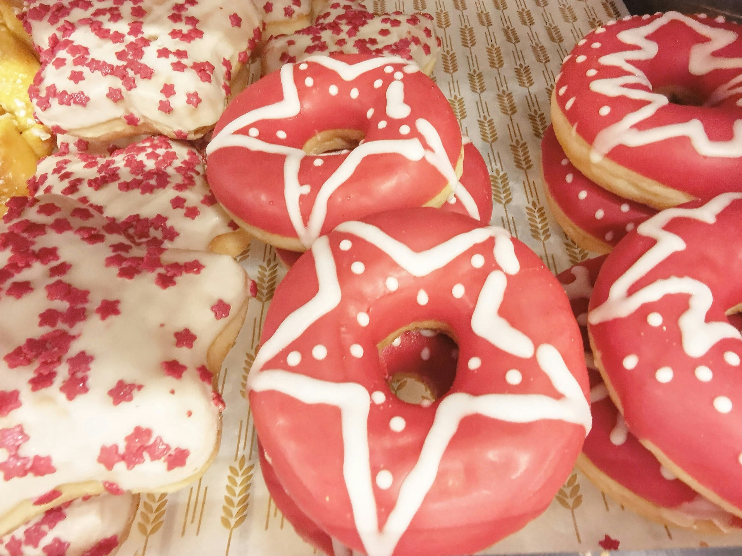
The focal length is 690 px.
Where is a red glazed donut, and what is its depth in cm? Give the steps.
Pixel: (397, 440)
Endpoints: (403, 211), (434, 554)
Size in the image = √((434 − 403)² + (554 − 211)²) = 344 px
True size ≈ 8.6 cm
Depth = focal length × true size ÷ size in the image = 690 × 8.6 ÷ 344 = 17.2 cm
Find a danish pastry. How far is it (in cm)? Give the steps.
Pixel: (136, 50)
Endpoints: (39, 54), (258, 44)
Size in the image = √((258 − 39)² + (54 − 44)²) = 219 px
True size ≈ 8.5 cm
Depth = focal length × true size ÷ size in the image = 690 × 8.5 ÷ 219 = 26.8 cm
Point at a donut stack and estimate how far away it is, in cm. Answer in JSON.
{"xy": [672, 121], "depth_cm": 21.8}
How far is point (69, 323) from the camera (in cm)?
18.8
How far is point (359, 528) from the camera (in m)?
0.16
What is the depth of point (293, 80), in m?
0.24
